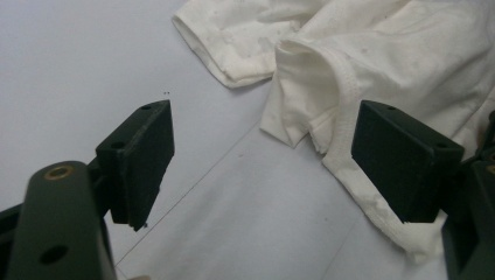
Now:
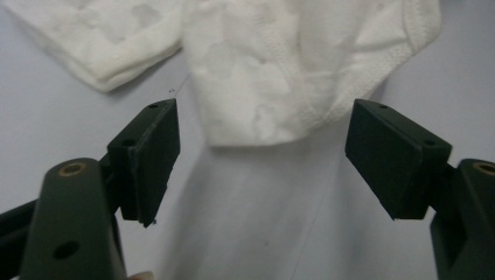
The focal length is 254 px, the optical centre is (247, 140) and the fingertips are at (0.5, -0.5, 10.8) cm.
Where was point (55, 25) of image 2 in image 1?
[208, 36]
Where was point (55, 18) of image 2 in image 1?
[209, 32]
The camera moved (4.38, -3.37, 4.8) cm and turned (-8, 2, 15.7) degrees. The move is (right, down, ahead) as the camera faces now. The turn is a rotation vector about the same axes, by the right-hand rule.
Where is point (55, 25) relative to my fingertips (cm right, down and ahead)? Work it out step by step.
In image 1: (208, 36)
Lens distortion: small
With the camera's turn undone = (208, 36) rotated by (8, -2, -15.7) degrees = (162, 8)
Disparity in x = 162 − 55 = 107 px
Pixels from centre = 162 − 247 = -85 px
Depth = (focal length × move right − pixels from centre × move ahead) ÷ disparity = (254 × 4.38 − (-85) × 4.8) ÷ 107 = (1112.52 − (-408)) ÷ 107 = 1520.52 ÷ 107 = 14.2 cm
Right of the camera ≈ -10.9 cm
Down from the camera ≈ -6.5 cm
Offset = (right, down, depth) − fingertips = (-10.9, -6.5, 14.2) − (0.5, -0.5, 10.8) = (-11.4, -6.0, 3.4) cm
Is that point where the fingertips would close? no
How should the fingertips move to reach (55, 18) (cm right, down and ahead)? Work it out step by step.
In image 1: (209, 32)
Lens distortion: small
With the camera's turn undone = (209, 32) rotated by (8, -2, -15.7) degrees = (162, 4)
Disparity in x = 162 − 55 = 107 px
Pixels from centre = 162 − 247 = -85 px
Depth = (focal length × move right − pixels from centre × move ahead) ÷ disparity = (254 × 4.38 − (-85) × 4.8) ÷ 107 = (1112.52 − (-408)) ÷ 107 = 1520.52 ÷ 107 = 14.2 cm
Right of the camera ≈ -10.9 cm
Down from the camera ≈ -6.9 cm
Offset = (right, down, depth) − fingertips = (-10.9, -6.9, 14.2) − (0.5, -0.5, 10.8) = (-11.4, -6.4, 3.4) cm
Is that point where the fingertips would close? no
